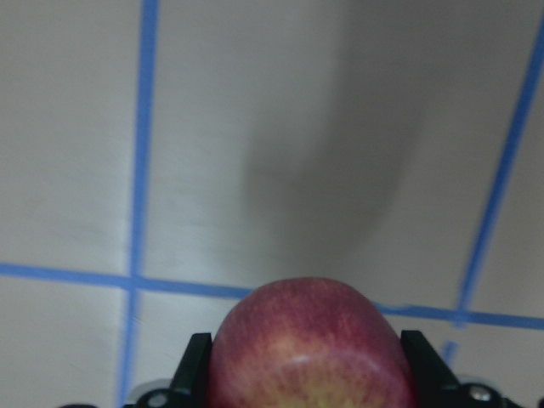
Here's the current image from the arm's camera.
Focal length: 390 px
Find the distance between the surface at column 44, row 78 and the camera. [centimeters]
24.4

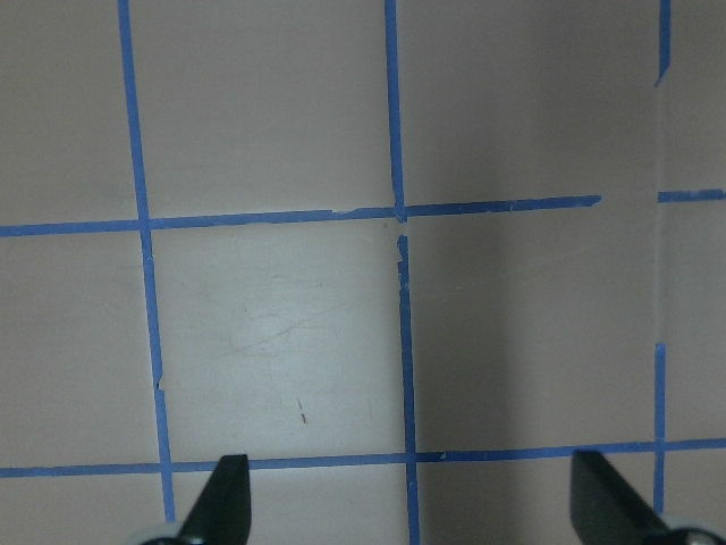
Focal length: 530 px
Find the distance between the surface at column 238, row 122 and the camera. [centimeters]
48.1

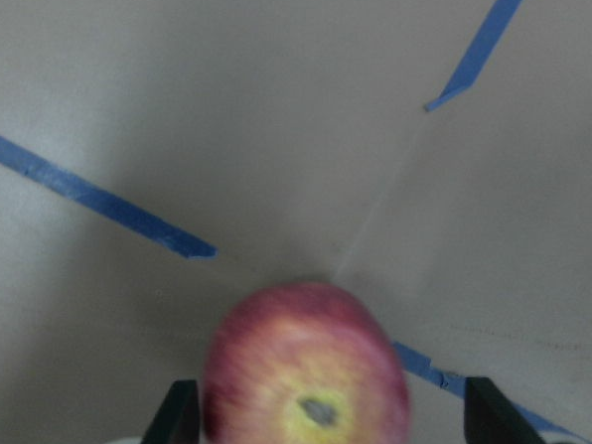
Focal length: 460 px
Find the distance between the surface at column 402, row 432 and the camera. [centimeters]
15.6

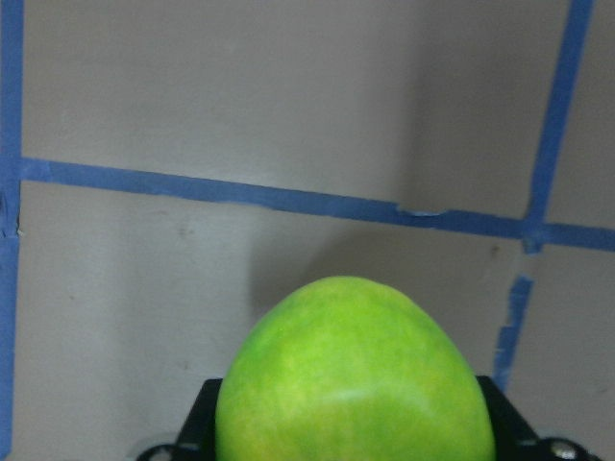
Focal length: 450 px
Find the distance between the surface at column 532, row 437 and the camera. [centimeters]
11.2

